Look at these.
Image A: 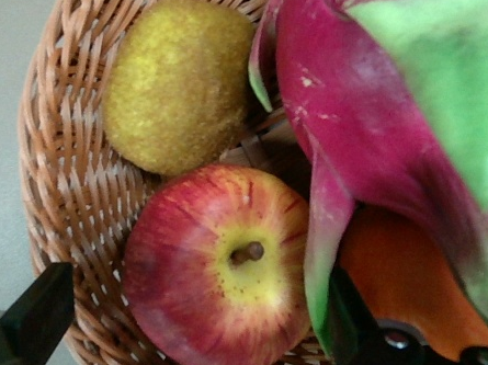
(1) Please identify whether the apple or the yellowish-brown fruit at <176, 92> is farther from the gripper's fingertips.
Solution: the yellowish-brown fruit
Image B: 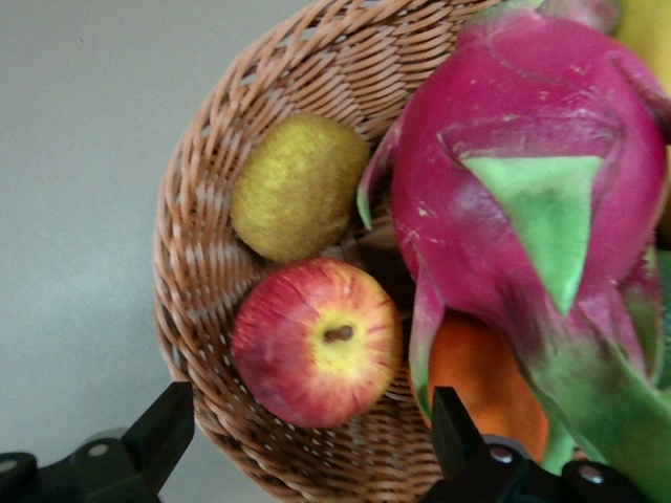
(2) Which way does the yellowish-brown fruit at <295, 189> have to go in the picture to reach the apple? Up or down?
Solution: down
